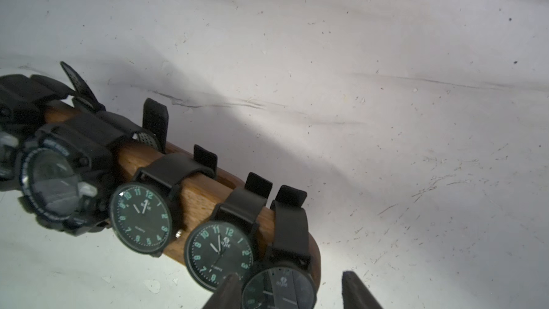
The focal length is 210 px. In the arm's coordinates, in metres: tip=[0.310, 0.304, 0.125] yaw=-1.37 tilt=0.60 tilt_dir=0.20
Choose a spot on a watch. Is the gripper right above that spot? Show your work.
Watch: pixel (278, 297)
Going straight down, the gripper lands at: (289, 278)
Gap right in the picture ≈ -0.005 m
Gap up in the picture ≈ -0.010 m
Picture right, in the arm's axes = (cos(yaw), sin(yaw)) = (cos(-1.37), sin(-1.37)) = (0.199, -0.980)
Picture up, in the arm's axes = (-sin(yaw), cos(yaw)) = (0.980, 0.199)
Move = gap right · picture right + gap up · picture up = -0.005 · (0.199, -0.980) + (-0.010) · (0.980, 0.199) = (-0.011, 0.003) m
Target = tip + move = (0.310, 0.304) + (-0.011, 0.003) = (0.299, 0.307) m
Length of the move = √((-0.011)² + 0.003²) = 0.011 m
Lined up (within 0.02 m)? 0.011 < 0.02, so yes
